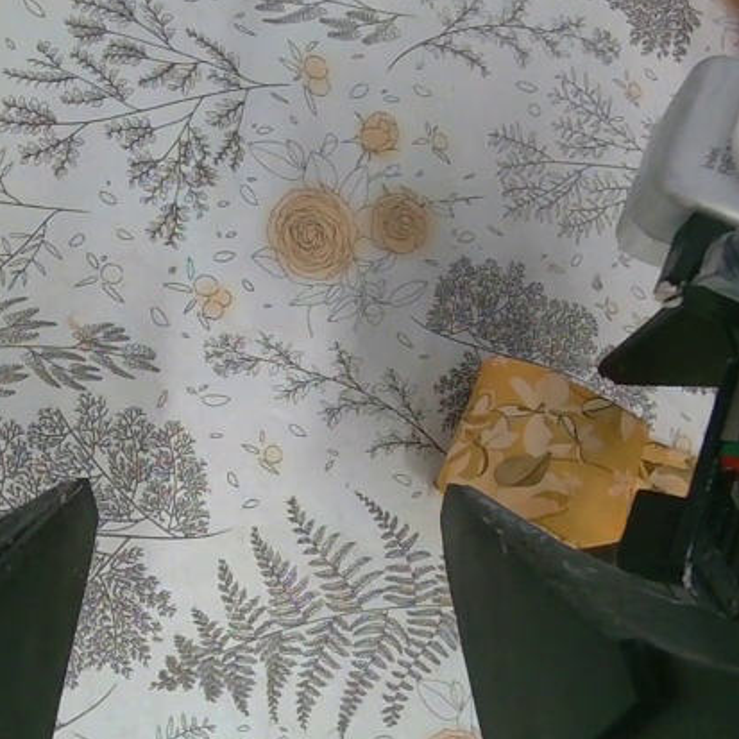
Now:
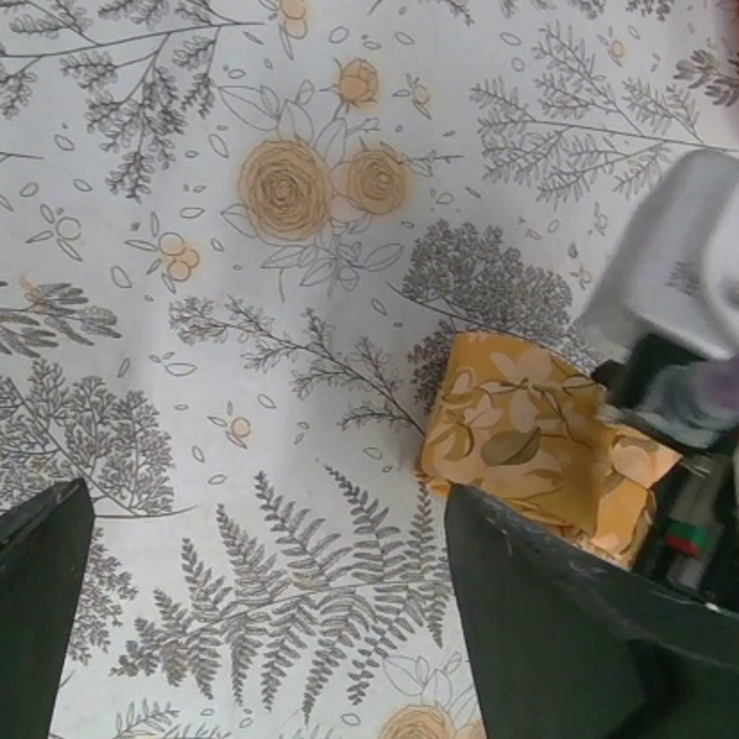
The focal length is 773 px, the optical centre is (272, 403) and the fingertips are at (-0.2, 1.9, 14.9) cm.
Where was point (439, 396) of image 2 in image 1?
[462, 420]
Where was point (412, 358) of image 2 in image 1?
[438, 389]
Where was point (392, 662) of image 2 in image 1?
[427, 686]
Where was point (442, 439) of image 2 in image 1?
[458, 457]
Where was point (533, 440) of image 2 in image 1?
[543, 464]
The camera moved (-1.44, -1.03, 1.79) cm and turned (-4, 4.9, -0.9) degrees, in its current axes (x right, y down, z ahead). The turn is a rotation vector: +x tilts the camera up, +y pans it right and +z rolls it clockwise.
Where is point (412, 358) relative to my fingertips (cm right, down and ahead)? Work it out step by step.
Match in image 1: (438, 389)
Lens distortion: small
Corrected for the turn = (438, 389) rotated by (4, -4.9, 0.9) degrees = (371, 337)
Disparity in x = 371 - 412 = -41 px
Pixels from centre = 371 - 272 = 99 px
Depth = (focal length × move right - pixels from centre × move ahead) / disparity = (773 × (-1.44) - 99 × 1.79) / (-41) = (-1113.12 - 177.21) / (-41) = -1290.33 / (-41) = 31.5 cm
Right of the camera = (x - centre x) × depth / focal length = (412 - 272) × 31.5 / 773 = 5.7 cm
Down from the camera = (y - centre y) × depth / focal length = (358 - 403) × 31.5 / 773 = -1.8 cm
From the fingertips = (right, down, depth) - fingertips = (5.7, -1.8, 31.5) - (-0.2, 1.9, 14.9) = (5.9, -3.7, 16.6) cm
Between the fingers? no
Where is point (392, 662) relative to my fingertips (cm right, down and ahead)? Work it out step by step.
Match in image 1: (427, 686)
Lens distortion: small
Corrected for the turn = (427, 686) rotated by (4, -4.9, 0.9) degrees = (353, 625)
Disparity in x = 353 - 392 = -39 px
Pixels from centre = 353 - 272 = 81 px
Depth = (focal length × move right - pixels from centre × move ahead) / disparity = (773 × (-1.44) - 81 × 1.79) / (-39) = (-1113.12 - 144.99) / (-39) = -1258.11 / (-39) = 32.3 cm
Right of the camera = (x - centre x) × depth / focal length = (392 - 272) × 32.3 / 773 = 5.0 cm
Down from the camera = (y - centre y) × depth / focal length = (662 - 403) × 32.3 / 773 = 10.8 cm
From the fingertips = (right, down, depth) - fingertips = (5.0, 10.8, 32.3) - (-0.2, 1.9, 14.9) = (5.2, 8.9, 17.4) cm
Between the fingers? no
